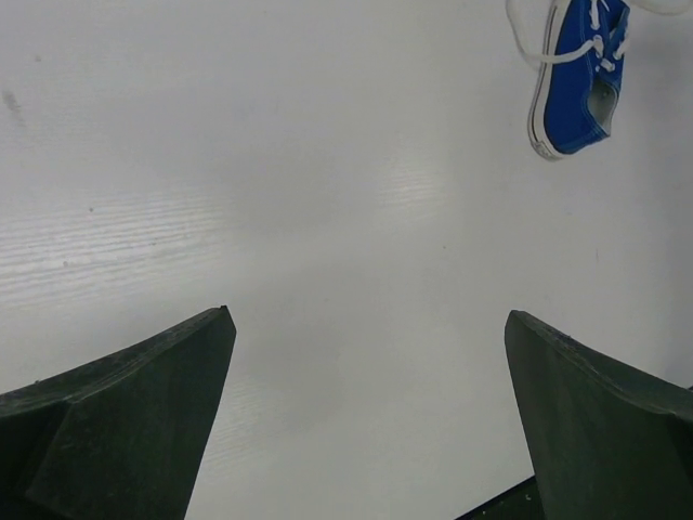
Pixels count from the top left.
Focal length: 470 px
> How far is point (x=606, y=375) from where the picture was taken (centimetres)? Round it. Answer in JSON.
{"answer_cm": 9}
> Can you tell how far the distant shoe at (x=575, y=81) is from the camera (centimetres)? Round it. Answer in JSON.
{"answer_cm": 48}
> Checking: how far is point (x=63, y=459) from my camera right now (centimetres)? Round it. Answer in JSON.
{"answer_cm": 8}
> Calculate the distance from point (x=199, y=197) to the distant shoe at (x=575, y=81). [centimetres] Round it. Answer in JSON.
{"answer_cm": 39}
> I'm trying to tell which is farther from the camera, point (x=199, y=197) or point (x=469, y=119). Answer in JSON.
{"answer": "point (x=469, y=119)"}
> Depth reading at point (x=461, y=267) (centimetres)? Round it. Answer in JSON.
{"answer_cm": 47}
> Compute the depth of point (x=691, y=399) in camera coordinates. [centimetres] Round it. Answer in JSON.
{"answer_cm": 8}
